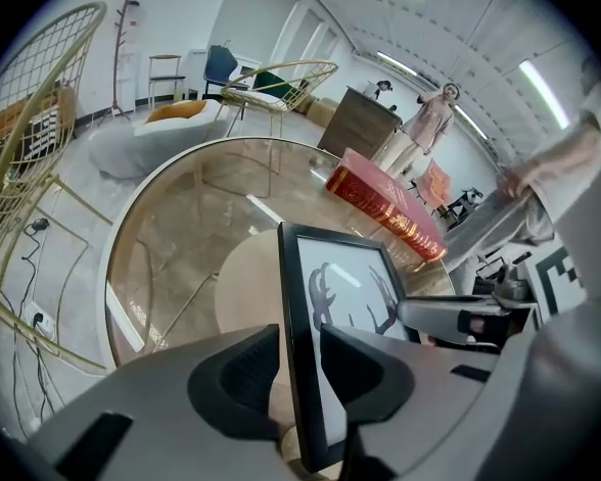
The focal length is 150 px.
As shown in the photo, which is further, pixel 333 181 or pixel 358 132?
pixel 358 132

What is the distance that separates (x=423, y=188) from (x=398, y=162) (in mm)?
1010

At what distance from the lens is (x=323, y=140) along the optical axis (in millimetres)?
1242

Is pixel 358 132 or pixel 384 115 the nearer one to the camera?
pixel 384 115

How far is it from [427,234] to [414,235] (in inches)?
1.21

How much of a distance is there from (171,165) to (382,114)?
137.1 cm

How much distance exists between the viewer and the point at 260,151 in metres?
0.31

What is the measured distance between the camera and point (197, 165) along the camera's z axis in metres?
0.21

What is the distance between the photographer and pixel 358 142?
3.661 feet

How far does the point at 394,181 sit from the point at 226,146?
371 mm

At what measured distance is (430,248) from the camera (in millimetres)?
250

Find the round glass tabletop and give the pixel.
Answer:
[174,229]

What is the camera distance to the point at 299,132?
2.10 meters

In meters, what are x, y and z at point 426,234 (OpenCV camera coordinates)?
(0.232, -0.014, 0.241)

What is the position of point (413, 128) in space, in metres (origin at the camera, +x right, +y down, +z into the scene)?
(1.296, -1.316, 1.347)

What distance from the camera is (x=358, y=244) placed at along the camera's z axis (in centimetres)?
14.7

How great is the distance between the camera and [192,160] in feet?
0.64

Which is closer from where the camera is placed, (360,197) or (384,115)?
(360,197)
